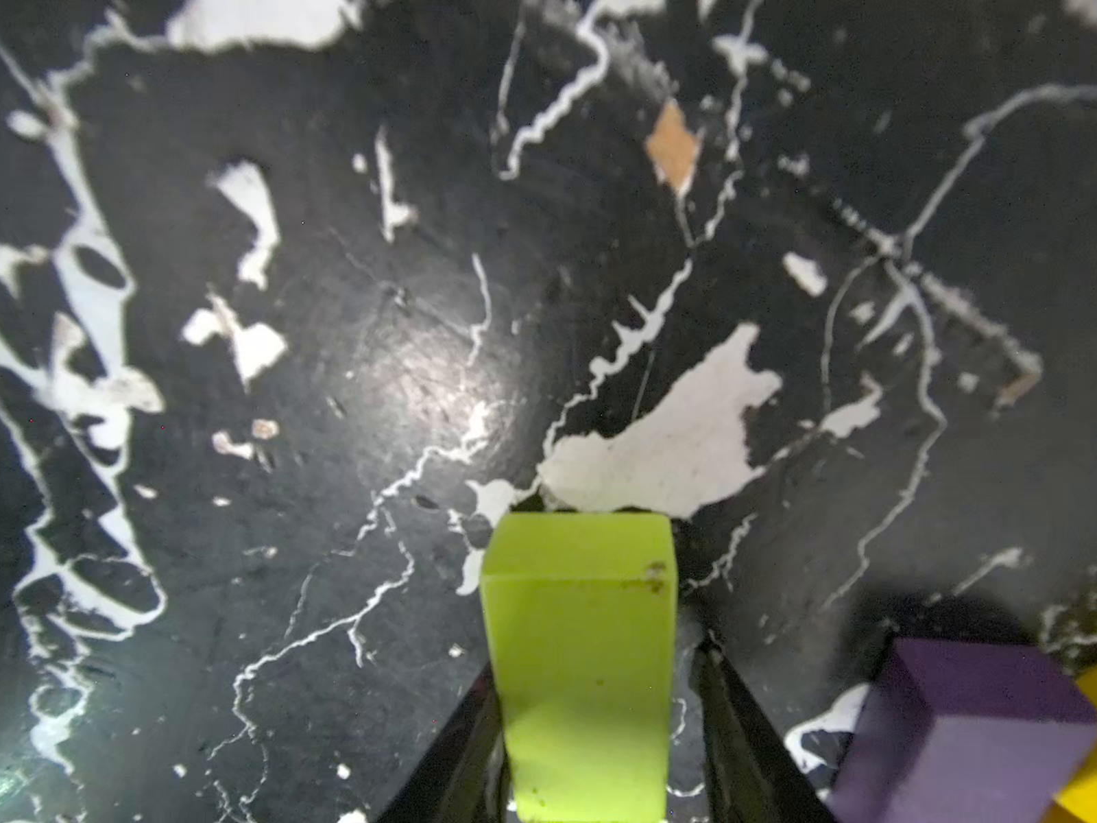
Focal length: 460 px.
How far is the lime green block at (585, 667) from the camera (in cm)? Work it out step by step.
Physical size ~ 2.8 cm
Edge pixels: (491, 667), (673, 667)
Size in pixels = 673 - 491 = 182 px
Distance from the camera = focal length * physical size / size in pixels = 460 * 2.8 / 182 = 7.1 cm
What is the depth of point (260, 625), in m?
0.092
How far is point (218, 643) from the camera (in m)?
0.095
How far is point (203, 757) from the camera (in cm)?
11.0
